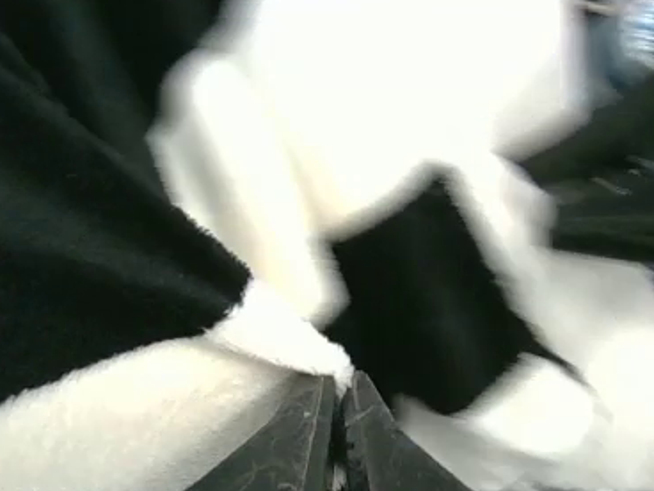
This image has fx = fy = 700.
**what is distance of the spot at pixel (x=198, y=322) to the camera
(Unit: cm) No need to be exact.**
14 cm

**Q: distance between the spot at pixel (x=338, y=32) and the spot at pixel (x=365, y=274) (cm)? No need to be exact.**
6 cm

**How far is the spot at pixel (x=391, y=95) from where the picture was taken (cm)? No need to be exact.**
19 cm

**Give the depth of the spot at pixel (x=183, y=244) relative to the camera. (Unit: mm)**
148 mm

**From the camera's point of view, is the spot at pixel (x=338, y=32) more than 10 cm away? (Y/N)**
Y

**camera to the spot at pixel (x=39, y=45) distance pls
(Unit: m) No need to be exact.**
0.17 m

